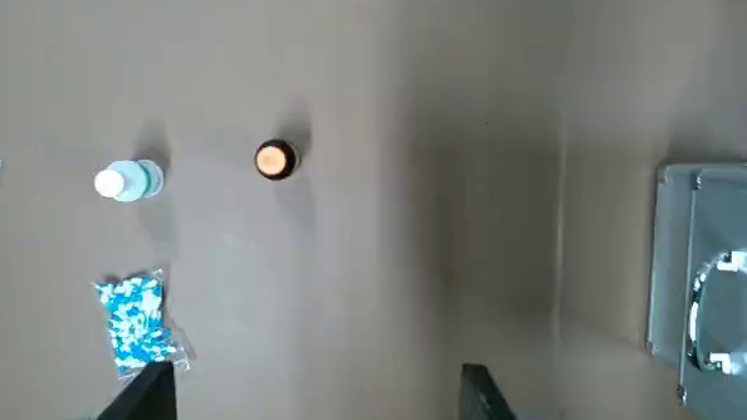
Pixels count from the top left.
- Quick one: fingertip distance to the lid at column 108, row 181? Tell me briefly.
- Estimated at 429 millimetres.
